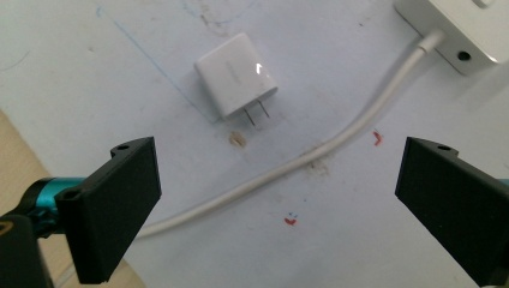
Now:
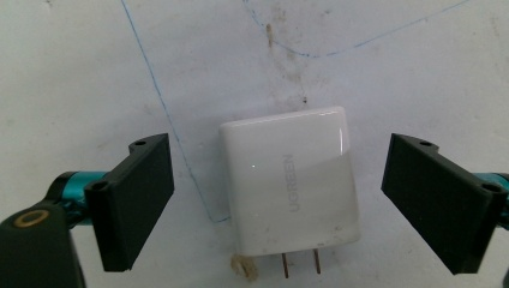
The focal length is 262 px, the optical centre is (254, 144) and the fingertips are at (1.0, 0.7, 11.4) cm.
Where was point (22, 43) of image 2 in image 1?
[84, 76]
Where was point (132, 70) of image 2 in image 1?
[144, 65]
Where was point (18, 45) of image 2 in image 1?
[83, 77]
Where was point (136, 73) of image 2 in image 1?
[146, 66]
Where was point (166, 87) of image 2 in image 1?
[164, 65]
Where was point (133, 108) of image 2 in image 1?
[150, 83]
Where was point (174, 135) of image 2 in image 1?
[176, 87]
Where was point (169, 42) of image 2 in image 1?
[157, 44]
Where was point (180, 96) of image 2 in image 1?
[172, 67]
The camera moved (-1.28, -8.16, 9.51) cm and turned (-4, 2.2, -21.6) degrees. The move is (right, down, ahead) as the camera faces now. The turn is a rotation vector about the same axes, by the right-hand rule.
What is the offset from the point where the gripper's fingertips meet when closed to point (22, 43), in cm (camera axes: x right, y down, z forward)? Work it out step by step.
In image 1: (84, 76)
Lens distortion: small
With the camera's turn undone = (84, 76) rotated by (4, -2.2, 21.6) degrees = (107, -9)
Parallax in x = 107 - 22 = 85 px
Pixels from centre = 107 - 254 = -147 px
Depth = (focal length * move right - pixels from centre * move ahead) / parallax = (262 * (-1.28) - (-147) * 9.51) / 85 = (-335.36 - (-1397.97)) / 85 = 1062.61 / 85 = 12.5 cm
Right of the camera = (x - centre x) * depth / focal length = (22 - 254) * 12.5 / 262 = -11.1 cm
Down from the camera = (y - centre y) * depth / focal length = (43 - 144) * 12.5 / 262 = -4.8 cm
Offset = (right, down, depth) - fingertips = (-11.1, -4.8, 12.5) - (1.0, 0.7, 11.4) = (-12.1, -5.5, 1.1) cm
Would closing now pinch that exact spot? no
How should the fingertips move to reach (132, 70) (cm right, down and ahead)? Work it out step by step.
In image 1: (144, 65)
Lens distortion: small
With the camera's turn undone = (144, 65) rotated by (4, -2.2, 21.6) degrees = (171, 5)
Parallax in y = 5 - 70 = -65 px
Pixels from centre = 5 - 144 = -139 px
Depth = (focal length * move down - pixels from centre * move ahead) / parallax = (262 * (-8.16) - (-139) * 9.51) / (-65) = (-2137.92 - (-1321.89)) / (-65) = -816.03 / (-65) = 12.6 cm
Right of the camera = (x - centre x) * depth / focal length = (132 - 254) * 12.6 / 262 = -5.9 cm
Down from the camera = (y - centre y) * depth / focal length = (70 - 144) * 12.6 / 262 = -3.6 cm
Offset = (right, down, depth) - fingertips = (-5.9, -3.6, 12.6) - (1.0, 0.7, 11.4) = (-6.9, -4.3, 1.2) cm
Would closing now pinch that exact spot? no
